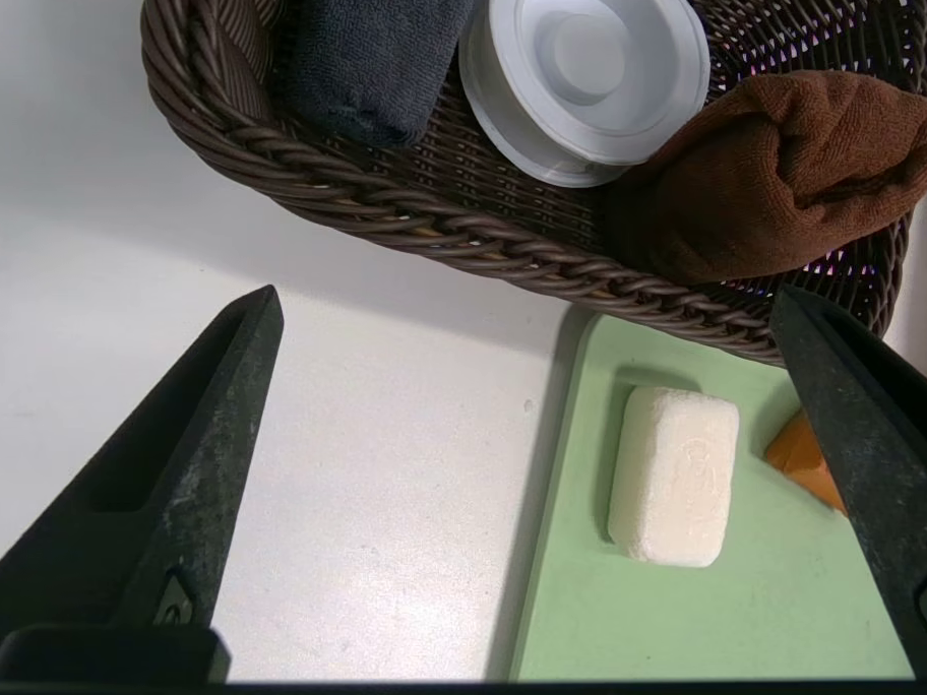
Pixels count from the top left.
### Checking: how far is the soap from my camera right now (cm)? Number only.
31.5

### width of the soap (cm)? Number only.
6.1

